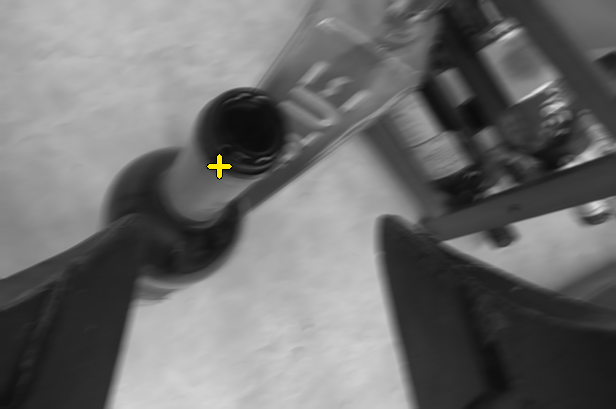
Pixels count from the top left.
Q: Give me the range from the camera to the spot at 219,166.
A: 0.133 metres
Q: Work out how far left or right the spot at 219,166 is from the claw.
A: Left: 0.012 metres
